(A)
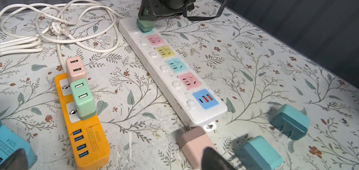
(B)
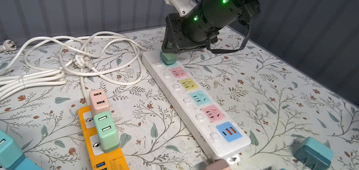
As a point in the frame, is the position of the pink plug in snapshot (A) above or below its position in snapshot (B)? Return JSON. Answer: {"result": "above"}
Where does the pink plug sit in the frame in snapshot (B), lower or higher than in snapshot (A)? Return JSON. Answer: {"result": "lower"}
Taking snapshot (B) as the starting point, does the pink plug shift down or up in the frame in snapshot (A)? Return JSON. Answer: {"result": "up"}
